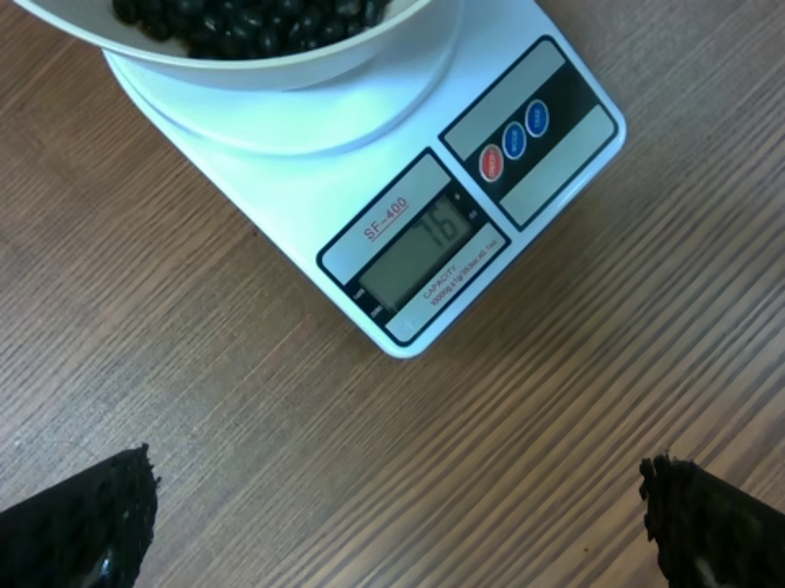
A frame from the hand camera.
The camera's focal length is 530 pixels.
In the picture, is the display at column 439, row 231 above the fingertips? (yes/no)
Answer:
yes
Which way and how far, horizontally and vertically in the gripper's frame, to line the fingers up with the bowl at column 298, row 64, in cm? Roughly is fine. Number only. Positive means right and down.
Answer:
(-3, -7)
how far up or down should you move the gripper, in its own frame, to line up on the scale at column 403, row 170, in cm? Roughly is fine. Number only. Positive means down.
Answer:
-2
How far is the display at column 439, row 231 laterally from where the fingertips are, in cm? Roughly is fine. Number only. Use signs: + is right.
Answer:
+1
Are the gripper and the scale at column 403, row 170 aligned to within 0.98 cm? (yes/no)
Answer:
no
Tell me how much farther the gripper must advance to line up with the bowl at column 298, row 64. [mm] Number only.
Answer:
80
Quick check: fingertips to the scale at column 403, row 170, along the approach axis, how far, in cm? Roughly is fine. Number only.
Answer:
15
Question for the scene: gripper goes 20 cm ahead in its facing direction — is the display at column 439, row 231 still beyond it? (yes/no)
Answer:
no
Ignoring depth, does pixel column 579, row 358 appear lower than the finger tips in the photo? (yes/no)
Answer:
no
